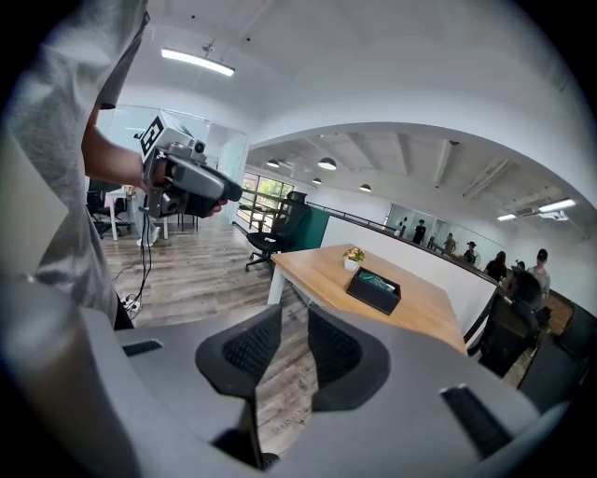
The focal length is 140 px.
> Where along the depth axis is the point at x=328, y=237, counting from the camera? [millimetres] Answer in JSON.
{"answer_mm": 1687}
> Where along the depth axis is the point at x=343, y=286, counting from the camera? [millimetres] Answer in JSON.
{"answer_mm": 618}
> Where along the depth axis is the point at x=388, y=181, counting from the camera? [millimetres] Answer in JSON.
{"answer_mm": 5336}
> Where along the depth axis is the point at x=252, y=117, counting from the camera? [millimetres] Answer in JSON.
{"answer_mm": 2767}
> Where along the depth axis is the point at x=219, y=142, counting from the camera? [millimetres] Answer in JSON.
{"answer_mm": 3548}
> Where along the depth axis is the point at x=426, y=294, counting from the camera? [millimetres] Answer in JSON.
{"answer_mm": 708}
